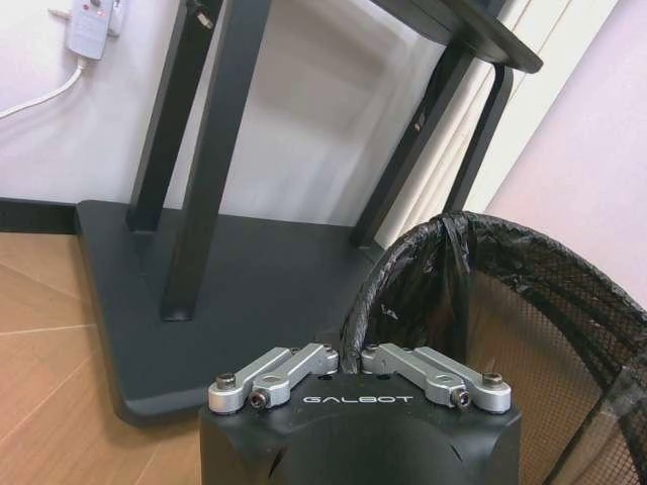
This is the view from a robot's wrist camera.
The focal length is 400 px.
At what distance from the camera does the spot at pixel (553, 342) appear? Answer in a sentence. By my estimate, the spot at pixel (553, 342) is 10.0 inches from the camera.
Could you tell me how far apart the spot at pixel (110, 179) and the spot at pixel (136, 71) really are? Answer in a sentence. The distance separating the spot at pixel (110, 179) and the spot at pixel (136, 71) is roughly 7.6 inches.
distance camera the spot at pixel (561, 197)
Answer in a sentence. The spot at pixel (561, 197) has a depth from the camera of 43.6 inches.
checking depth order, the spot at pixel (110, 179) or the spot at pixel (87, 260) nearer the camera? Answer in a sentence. Measured from the camera, the closer of the spot at pixel (110, 179) and the spot at pixel (87, 260) is the spot at pixel (87, 260).
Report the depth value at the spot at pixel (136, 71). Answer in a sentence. Relative to the camera, the spot at pixel (136, 71) sits at a depth of 24.7 inches.
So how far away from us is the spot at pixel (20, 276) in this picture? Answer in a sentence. The z-distance from the camera to the spot at pixel (20, 276) is 23.3 inches.
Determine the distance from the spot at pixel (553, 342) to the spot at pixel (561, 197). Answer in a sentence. The spot at pixel (561, 197) lies at a distance from the spot at pixel (553, 342) of about 40.1 inches.
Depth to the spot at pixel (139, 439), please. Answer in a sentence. The spot at pixel (139, 439) has a depth from the camera of 18.4 inches.
